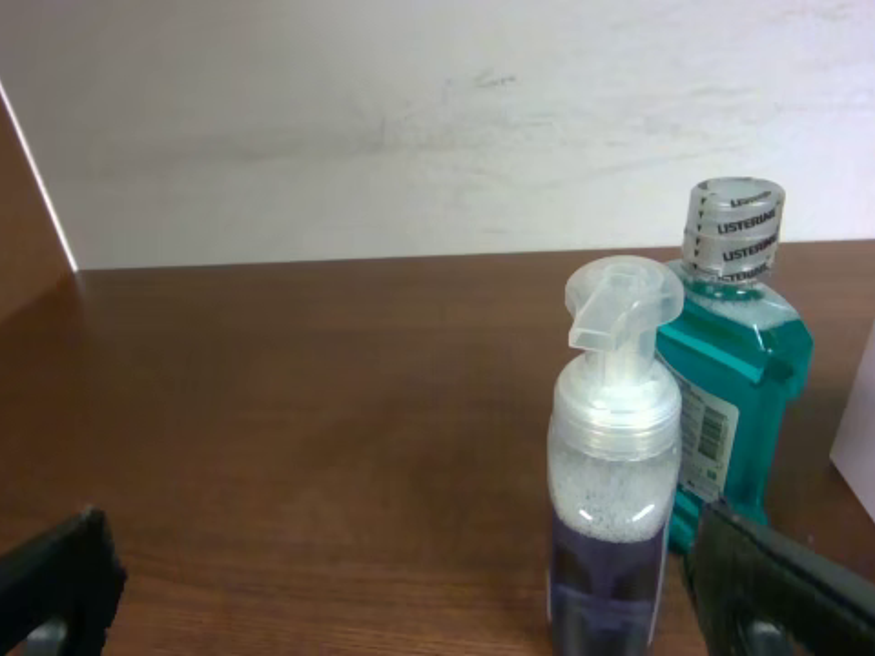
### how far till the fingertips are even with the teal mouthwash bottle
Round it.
~13 cm

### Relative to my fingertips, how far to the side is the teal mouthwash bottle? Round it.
Right 13 cm

